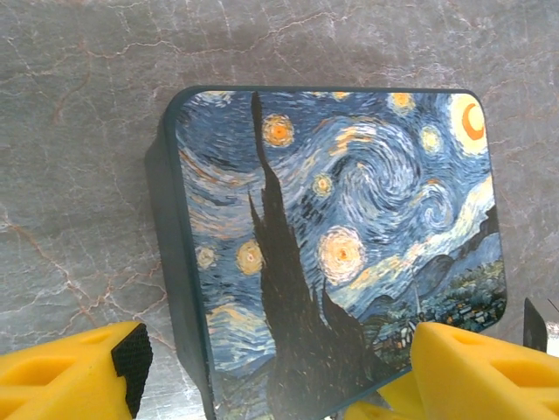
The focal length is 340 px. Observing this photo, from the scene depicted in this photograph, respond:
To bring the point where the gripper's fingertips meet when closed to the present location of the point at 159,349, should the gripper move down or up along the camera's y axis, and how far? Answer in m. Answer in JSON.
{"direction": "down", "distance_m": 0.036}

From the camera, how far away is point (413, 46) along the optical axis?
0.902ft

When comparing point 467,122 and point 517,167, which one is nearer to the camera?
point 467,122

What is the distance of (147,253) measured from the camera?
175 millimetres

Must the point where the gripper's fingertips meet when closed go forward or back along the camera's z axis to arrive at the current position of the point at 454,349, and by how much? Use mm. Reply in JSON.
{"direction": "back", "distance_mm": 20}

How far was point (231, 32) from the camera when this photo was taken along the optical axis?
0.660 ft

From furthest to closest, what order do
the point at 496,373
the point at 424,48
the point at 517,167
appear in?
the point at 517,167 → the point at 424,48 → the point at 496,373

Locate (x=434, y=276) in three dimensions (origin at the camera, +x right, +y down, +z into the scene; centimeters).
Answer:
(7.6, 3.1, 16.4)

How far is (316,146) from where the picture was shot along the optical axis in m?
0.135

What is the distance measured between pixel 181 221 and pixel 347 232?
67 mm

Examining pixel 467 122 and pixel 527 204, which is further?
pixel 527 204

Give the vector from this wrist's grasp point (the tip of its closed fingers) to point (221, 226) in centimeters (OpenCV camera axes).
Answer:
(-1.9, -3.0, 2.2)

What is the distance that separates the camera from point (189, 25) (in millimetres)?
190

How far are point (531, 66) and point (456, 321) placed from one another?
1.098 feet

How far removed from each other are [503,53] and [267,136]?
1.103ft

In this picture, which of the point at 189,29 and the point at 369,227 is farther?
the point at 189,29

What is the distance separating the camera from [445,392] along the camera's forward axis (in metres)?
0.077

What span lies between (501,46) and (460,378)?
1.238 ft

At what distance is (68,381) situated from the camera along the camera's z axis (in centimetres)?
6.2

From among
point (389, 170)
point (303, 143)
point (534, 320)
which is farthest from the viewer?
point (534, 320)

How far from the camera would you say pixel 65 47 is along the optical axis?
161 millimetres

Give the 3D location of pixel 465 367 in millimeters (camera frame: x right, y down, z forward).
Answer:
(38, 31, 69)

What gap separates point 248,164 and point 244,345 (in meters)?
0.062

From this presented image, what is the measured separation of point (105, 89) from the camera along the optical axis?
0.553ft

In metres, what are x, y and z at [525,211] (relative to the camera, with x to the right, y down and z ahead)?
(0.252, 0.000, 0.342)

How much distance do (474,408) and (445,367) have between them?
1.1cm

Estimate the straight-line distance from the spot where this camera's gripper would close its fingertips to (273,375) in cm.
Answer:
3.8
